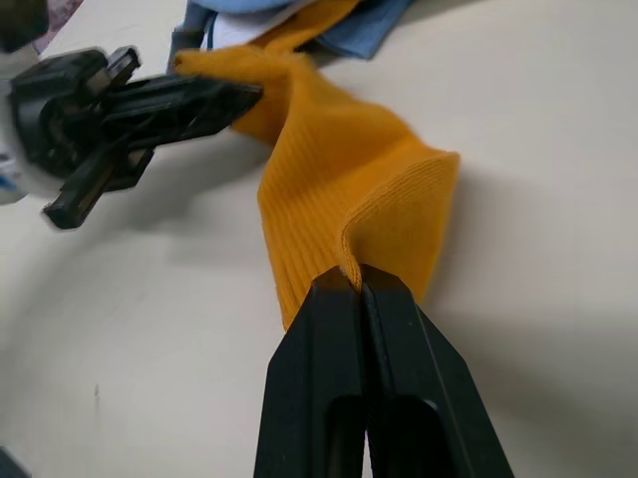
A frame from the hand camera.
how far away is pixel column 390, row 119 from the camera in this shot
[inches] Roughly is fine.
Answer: 6 in
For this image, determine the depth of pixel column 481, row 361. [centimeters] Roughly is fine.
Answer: 12 cm
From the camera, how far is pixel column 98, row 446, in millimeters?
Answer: 167 mm
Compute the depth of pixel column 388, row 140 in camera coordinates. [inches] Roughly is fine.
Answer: 6 in
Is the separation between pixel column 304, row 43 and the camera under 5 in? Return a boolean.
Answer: False
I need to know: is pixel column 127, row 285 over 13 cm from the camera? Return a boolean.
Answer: True
